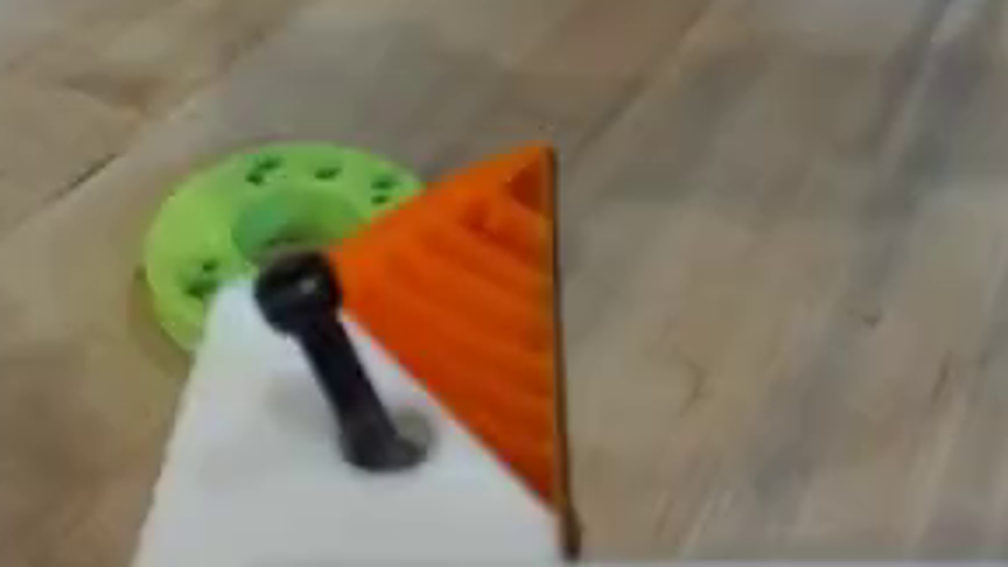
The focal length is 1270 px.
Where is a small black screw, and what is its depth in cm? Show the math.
Position in the image: (334, 355)
Edges: (280, 258), (389, 470)
Size in pixels = sqrt((389 - 280)**2 + (470 - 258)**2) = 238 px
Actual size ~ 2.5 cm
Distance from the camera = focal length * actual size / size in pixels = 1270 * 2.5 / 238 = 13.3 cm
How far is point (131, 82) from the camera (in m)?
0.46
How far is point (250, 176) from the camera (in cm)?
40.0
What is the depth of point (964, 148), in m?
0.47
